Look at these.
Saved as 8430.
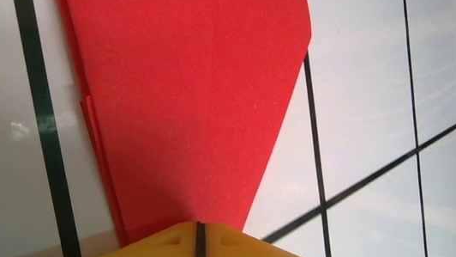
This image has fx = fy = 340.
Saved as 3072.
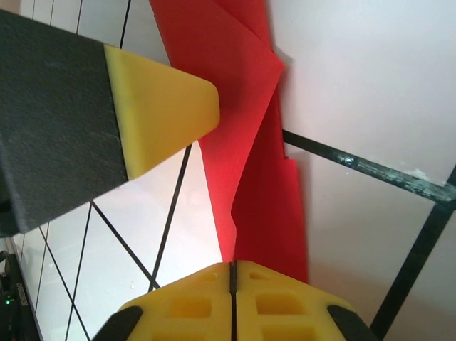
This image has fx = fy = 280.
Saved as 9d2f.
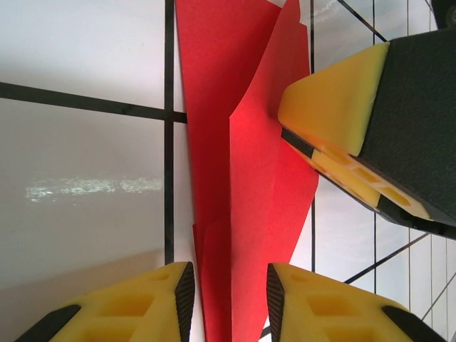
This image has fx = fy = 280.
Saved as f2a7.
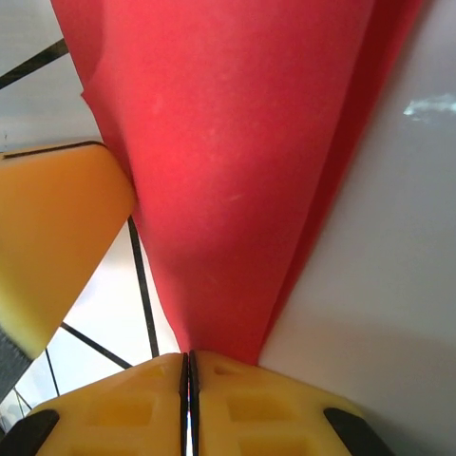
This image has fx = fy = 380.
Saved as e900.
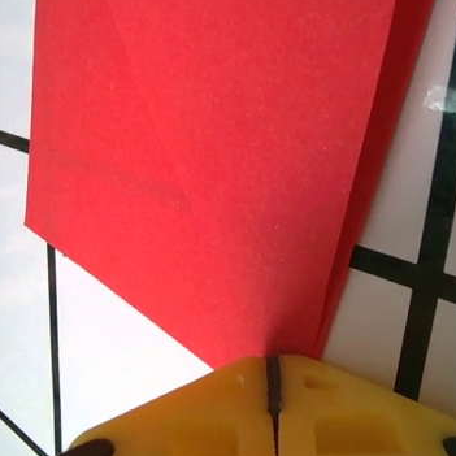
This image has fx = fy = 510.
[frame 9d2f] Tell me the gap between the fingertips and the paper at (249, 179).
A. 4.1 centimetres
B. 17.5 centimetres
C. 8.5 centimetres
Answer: A. 4.1 centimetres
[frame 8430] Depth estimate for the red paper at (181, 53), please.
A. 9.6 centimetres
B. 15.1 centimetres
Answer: A. 9.6 centimetres
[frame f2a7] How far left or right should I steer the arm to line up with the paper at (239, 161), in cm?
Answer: Right 0.8 centimetres
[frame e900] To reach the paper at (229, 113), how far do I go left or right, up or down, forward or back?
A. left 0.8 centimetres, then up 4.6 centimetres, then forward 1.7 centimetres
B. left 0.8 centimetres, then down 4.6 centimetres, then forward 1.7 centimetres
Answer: A. left 0.8 centimetres, then up 4.6 centimetres, then forward 1.7 centimetres
